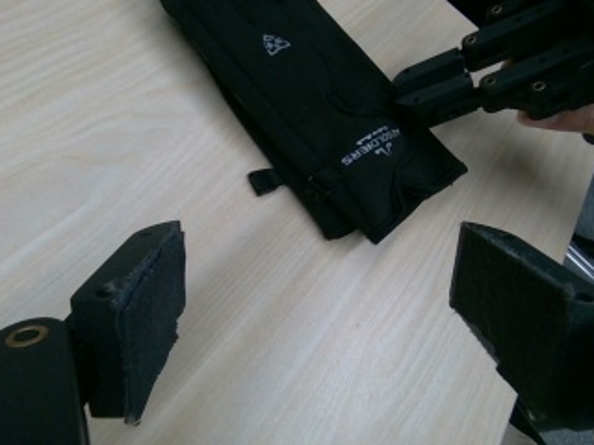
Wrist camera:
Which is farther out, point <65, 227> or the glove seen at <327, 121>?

The glove seen at <327, 121>.

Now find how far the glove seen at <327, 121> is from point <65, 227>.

0.141 m.

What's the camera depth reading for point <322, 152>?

0.217 m.

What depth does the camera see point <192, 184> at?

0.201 m.

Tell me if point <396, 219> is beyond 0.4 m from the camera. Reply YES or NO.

NO.

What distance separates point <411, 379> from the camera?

0.202 m.

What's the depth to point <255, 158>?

0.220 m.

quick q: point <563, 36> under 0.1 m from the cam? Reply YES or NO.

NO.

